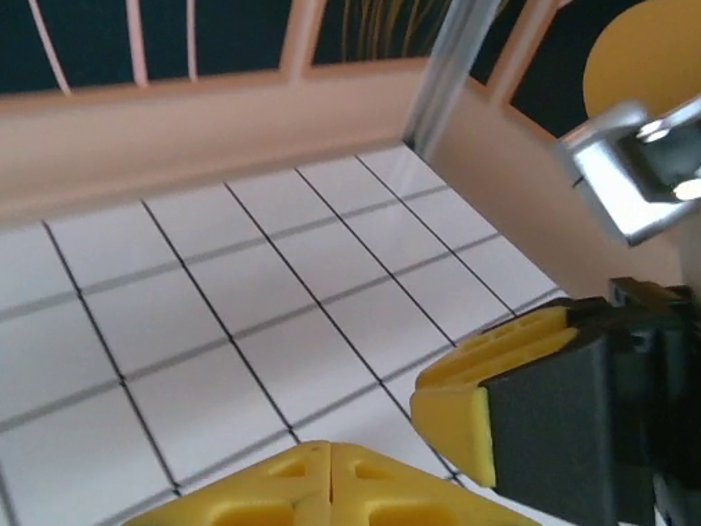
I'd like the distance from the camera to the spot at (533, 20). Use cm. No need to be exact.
69 cm
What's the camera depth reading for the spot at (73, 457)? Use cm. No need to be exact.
38 cm
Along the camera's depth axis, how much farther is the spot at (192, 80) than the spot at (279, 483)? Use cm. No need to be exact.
49 cm
